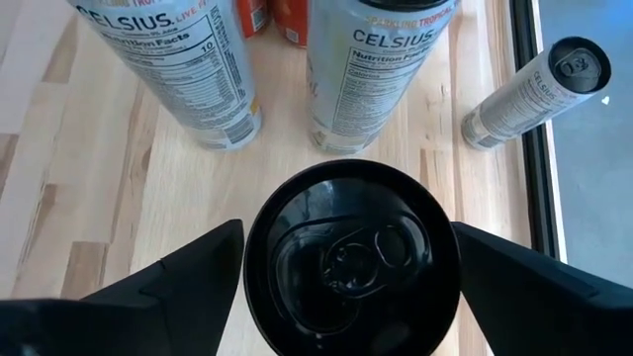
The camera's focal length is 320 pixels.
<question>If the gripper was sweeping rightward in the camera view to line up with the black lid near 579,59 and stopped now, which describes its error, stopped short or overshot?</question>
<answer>stopped short</answer>
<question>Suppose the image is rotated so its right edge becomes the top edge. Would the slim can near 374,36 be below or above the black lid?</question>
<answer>below</answer>
